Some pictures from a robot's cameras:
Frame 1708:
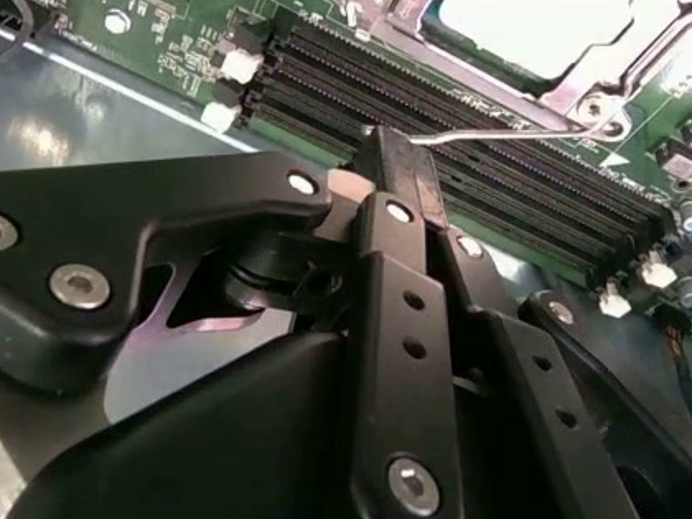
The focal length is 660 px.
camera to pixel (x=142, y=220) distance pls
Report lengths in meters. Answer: Close to 0.086 meters.
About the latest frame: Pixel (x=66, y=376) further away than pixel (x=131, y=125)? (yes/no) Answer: No.
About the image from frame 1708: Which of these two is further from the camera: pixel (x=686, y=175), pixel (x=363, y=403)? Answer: Pixel (x=686, y=175).
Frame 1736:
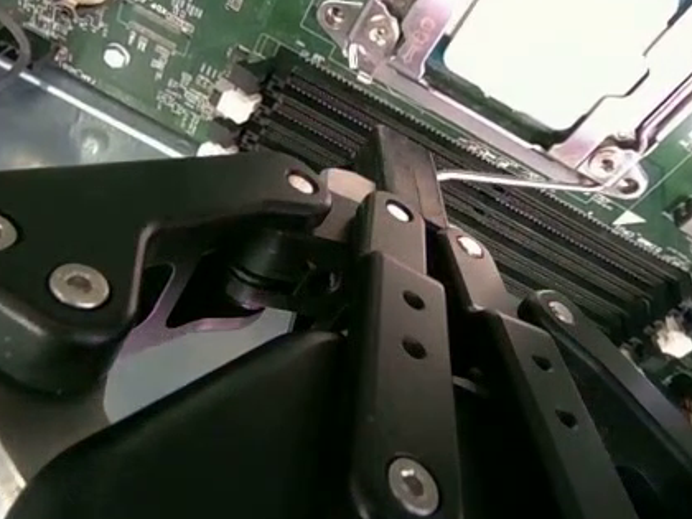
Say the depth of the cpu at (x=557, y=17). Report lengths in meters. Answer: Its depth is about 0.147 meters.
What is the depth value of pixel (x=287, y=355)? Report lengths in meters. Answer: It's about 0.083 meters away.
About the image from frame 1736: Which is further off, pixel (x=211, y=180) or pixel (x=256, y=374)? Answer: It would be pixel (x=211, y=180).
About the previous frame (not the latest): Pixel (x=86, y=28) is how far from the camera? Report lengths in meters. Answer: Approximately 0.199 meters.
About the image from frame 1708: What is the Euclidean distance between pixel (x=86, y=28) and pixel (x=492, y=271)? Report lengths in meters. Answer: approx 0.151 meters
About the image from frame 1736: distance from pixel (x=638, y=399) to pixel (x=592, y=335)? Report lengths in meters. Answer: Best guess: 0.016 meters.
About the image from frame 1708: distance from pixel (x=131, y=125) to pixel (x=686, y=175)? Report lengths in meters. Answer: It comes to 0.169 meters.
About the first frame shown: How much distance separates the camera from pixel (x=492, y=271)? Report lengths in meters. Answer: It's 0.124 meters away.
